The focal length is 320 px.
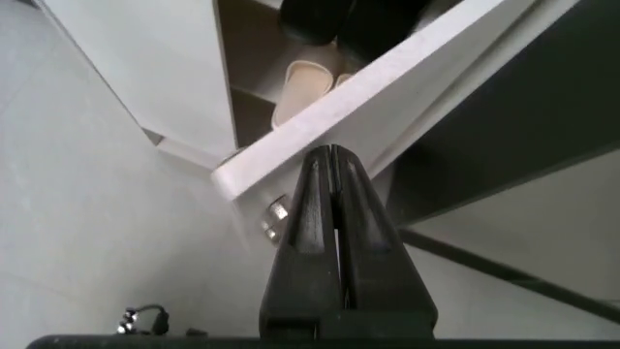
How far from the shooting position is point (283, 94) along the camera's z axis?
1.873 feet

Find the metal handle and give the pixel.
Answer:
[274,215]

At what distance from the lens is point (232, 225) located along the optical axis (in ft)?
2.953

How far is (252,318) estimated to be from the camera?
2.755 feet

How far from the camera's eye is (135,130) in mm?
924

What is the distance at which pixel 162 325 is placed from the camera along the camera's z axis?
2.565ft
